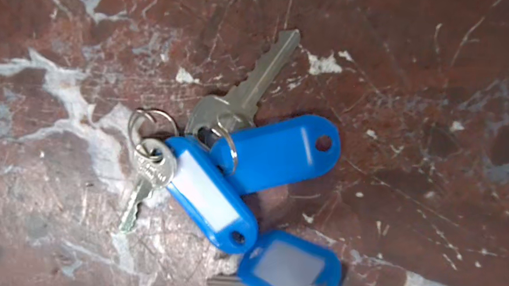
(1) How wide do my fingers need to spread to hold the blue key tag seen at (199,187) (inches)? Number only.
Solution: 0.7
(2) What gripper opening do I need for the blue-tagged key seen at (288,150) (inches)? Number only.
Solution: 0.8
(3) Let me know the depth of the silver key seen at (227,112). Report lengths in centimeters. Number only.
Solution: 14.3
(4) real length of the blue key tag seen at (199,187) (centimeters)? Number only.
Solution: 4.9
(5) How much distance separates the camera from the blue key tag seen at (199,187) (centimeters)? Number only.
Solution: 14.4
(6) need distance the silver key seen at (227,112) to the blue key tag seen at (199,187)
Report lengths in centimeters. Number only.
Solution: 2.8
